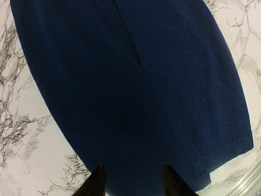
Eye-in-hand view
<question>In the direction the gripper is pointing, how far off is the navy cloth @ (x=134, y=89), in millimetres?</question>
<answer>Looking down the gripper's axis, the fingertips are behind the navy cloth @ (x=134, y=89) by 62 mm.</answer>
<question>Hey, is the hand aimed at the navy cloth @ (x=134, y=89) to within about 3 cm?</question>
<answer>No</answer>
